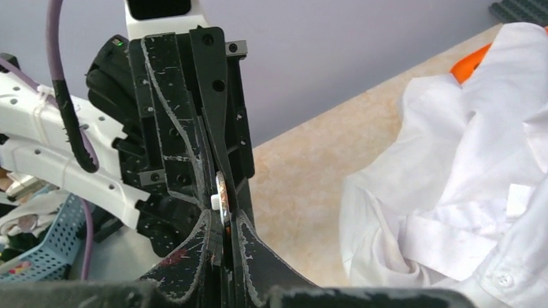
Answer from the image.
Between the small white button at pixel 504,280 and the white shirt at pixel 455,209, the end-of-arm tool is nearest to the small white button.
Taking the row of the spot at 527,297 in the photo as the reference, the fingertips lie above it.
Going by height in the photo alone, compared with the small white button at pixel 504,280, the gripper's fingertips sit higher.
